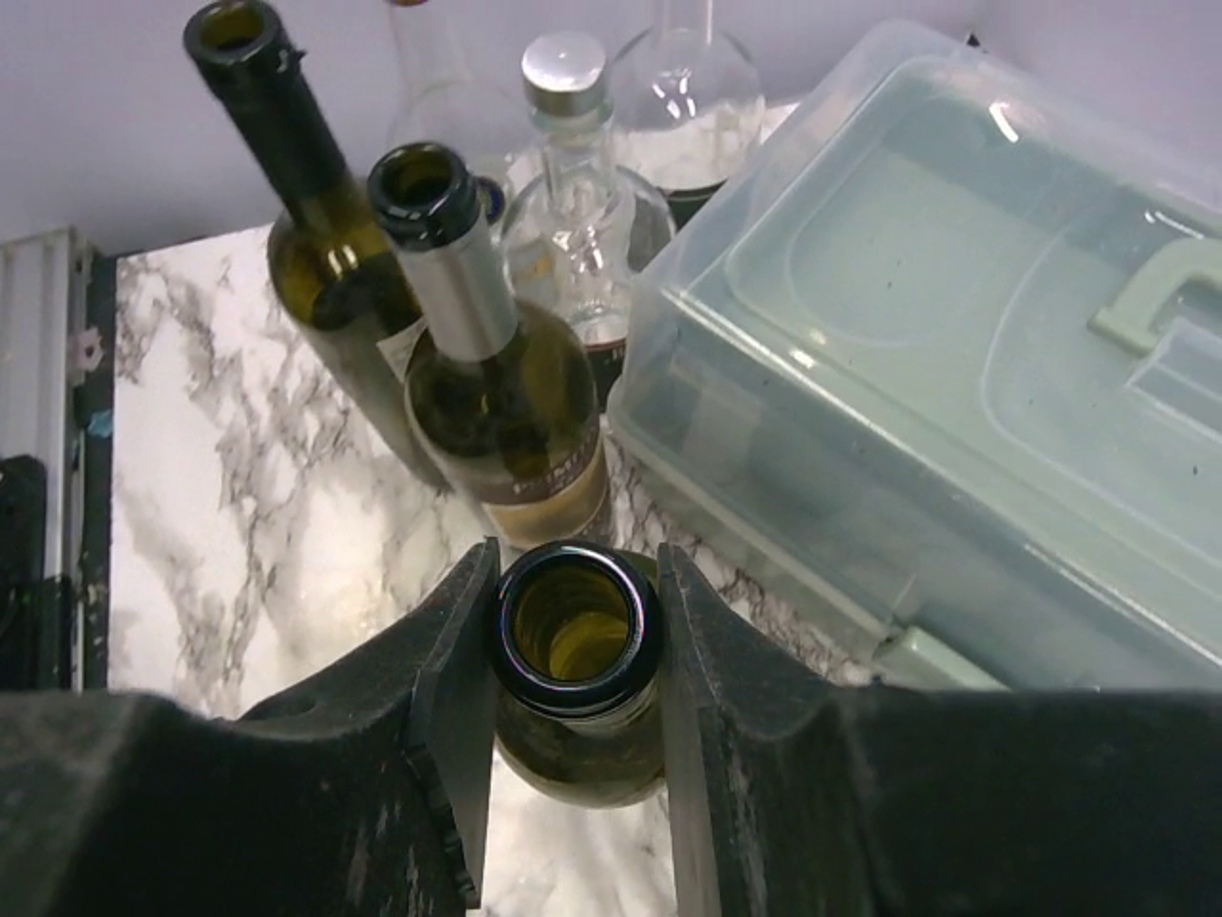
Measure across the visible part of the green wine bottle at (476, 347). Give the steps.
Physical size: about 5.9 cm
Endpoints: (412, 359), (570, 330)
Size in the image = sqrt((570 - 412)^2 + (359 - 330)^2) = 161 px
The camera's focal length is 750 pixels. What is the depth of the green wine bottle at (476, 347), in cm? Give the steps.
Depth = focal length * physical size / size in the image = 750 * 5.9 / 161 = 27.5 cm
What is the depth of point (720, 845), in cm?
3.0
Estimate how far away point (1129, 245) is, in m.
0.265
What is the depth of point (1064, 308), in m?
0.258
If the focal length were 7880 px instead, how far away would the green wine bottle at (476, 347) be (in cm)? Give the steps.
Depth = focal length * physical size / size in the image = 7880 * 5.9 / 161 = 288.8 cm
